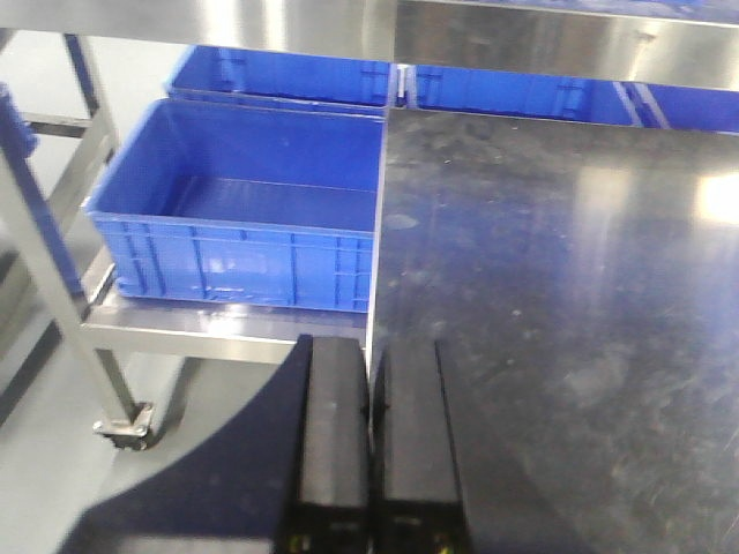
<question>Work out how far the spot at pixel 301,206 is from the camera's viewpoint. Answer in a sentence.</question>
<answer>From the look of it, the spot at pixel 301,206 is 106.2 centimeters from the camera.</answer>
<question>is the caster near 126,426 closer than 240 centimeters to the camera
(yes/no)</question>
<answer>Yes</answer>
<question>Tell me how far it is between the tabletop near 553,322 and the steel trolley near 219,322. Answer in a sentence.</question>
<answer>The Euclidean distance from the tabletop near 553,322 to the steel trolley near 219,322 measures 60.0 centimeters.</answer>
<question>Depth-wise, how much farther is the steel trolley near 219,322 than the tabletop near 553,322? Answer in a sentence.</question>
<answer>The range offset of the steel trolley near 219,322 beyond the tabletop near 553,322 is 50.1 centimeters.</answer>
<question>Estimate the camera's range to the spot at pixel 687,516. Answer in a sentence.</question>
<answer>The spot at pixel 687,516 is at a depth of 27.0 centimeters.</answer>
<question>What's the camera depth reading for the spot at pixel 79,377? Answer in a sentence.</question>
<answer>The spot at pixel 79,377 appears at a camera distance of 122.2 centimeters.</answer>
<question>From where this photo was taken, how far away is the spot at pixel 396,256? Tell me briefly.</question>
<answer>The depth of the spot at pixel 396,256 is 39.1 centimeters.</answer>
